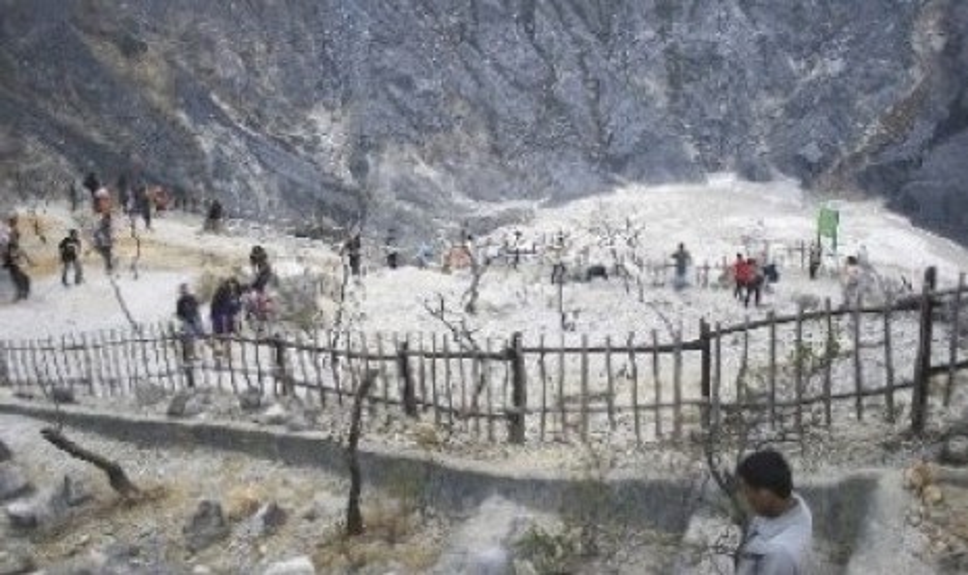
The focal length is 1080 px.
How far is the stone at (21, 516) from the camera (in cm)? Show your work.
Edge pixels: (5, 514), (37, 514)
True size ~ 30.7 cm
Apparent size = 37 - 5 = 32 px
Distance from the camera = focal length * true size / apparent size = 1080 * 30.7 / 32 = 1036.1 cm
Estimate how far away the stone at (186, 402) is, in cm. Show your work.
Edge pixels: (169, 403), (205, 403)
True size ~ 40.2 cm
Apparent size = 205 - 169 = 36 px
Distance from the camera = focal length * true size / apparent size = 1080 * 40.2 / 36 = 1206.0 cm
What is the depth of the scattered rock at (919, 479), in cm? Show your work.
Edge pixels: (919, 461), (919, 493)
True size ~ 21.8 cm
Apparent size = 493 - 461 = 32 px
Distance from the camera = focal length * true size / apparent size = 1080 * 21.8 / 32 = 735.8 cm
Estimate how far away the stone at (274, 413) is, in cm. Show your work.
Edge pixels: (260, 416), (288, 416)
True size ~ 29.5 cm
Apparent size = 288 - 260 = 28 px
Distance from the camera = focal length * true size / apparent size = 1080 * 29.5 / 28 = 1137.9 cm
